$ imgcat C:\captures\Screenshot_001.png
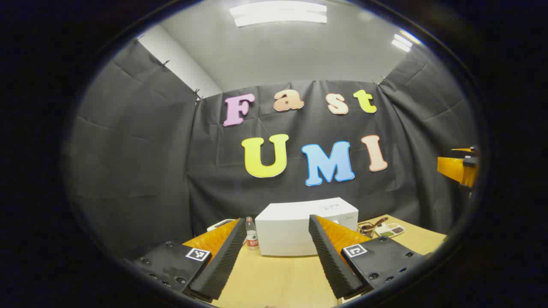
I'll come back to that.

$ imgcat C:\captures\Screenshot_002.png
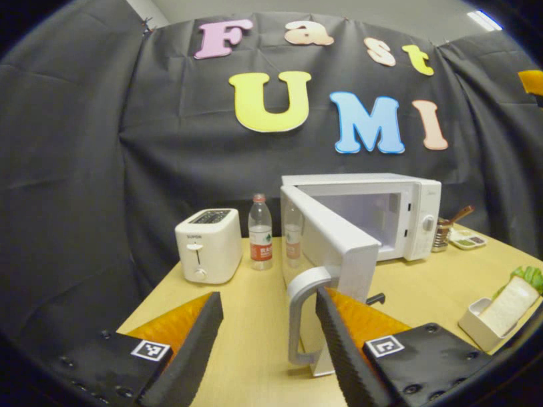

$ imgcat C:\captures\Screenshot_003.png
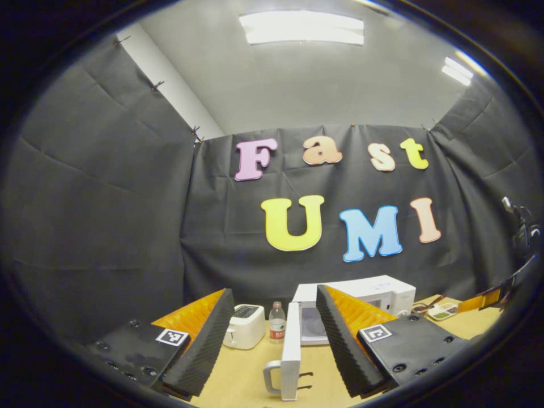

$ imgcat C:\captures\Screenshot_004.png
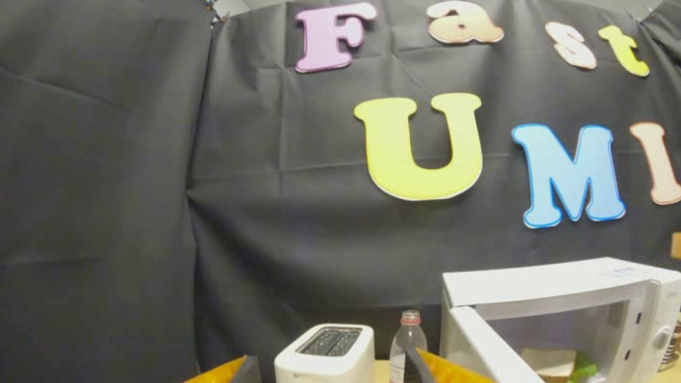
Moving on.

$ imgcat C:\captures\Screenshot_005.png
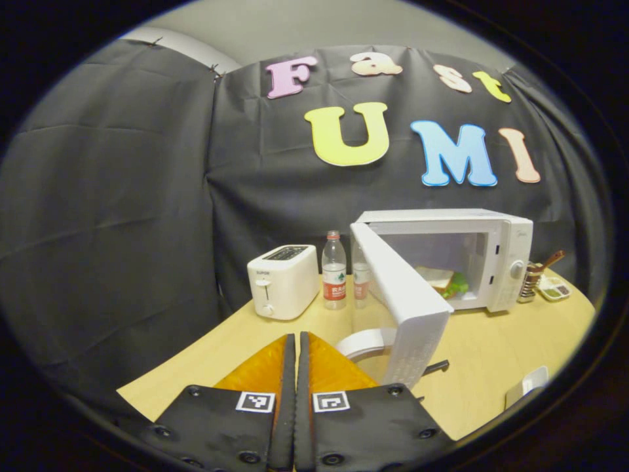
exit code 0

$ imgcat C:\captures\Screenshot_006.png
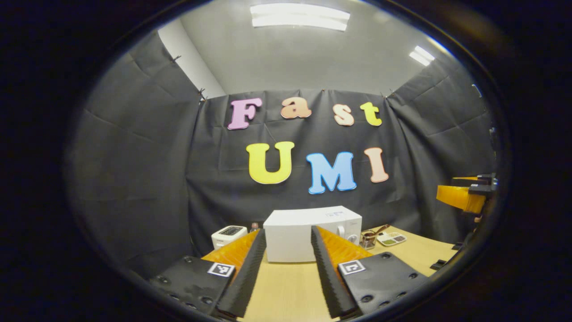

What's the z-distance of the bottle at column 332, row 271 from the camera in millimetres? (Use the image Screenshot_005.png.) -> 574 mm.
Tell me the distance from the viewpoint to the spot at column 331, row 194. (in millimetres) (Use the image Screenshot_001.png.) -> 876 mm.
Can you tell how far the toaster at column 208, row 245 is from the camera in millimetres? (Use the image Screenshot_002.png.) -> 494 mm.
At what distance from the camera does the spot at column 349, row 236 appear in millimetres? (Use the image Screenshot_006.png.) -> 534 mm.
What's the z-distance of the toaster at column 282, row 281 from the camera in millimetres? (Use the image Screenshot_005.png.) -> 499 mm.
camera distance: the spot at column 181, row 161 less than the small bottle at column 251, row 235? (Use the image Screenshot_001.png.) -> No.
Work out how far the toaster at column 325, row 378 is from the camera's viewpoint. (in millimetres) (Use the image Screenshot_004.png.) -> 383 mm.
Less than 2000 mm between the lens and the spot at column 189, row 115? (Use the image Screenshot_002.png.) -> Yes.
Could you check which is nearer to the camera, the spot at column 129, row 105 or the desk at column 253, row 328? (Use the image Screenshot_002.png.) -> The desk at column 253, row 328.
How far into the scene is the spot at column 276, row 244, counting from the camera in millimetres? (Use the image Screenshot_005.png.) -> 891 mm.
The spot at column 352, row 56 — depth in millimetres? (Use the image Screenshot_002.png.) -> 775 mm.
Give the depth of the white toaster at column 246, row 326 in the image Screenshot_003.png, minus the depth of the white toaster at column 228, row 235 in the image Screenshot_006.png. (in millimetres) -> -84 mm.
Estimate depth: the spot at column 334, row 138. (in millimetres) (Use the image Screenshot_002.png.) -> 850 mm.
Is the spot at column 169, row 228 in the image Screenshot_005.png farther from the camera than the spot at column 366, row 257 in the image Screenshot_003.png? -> No.
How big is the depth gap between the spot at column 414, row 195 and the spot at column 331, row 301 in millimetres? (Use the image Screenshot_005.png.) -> 173 mm.
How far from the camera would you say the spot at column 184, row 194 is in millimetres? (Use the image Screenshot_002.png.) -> 827 mm.
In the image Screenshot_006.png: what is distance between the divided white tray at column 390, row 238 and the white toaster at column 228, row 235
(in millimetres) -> 952 mm.
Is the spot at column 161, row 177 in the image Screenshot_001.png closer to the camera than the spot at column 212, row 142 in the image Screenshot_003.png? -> Yes.
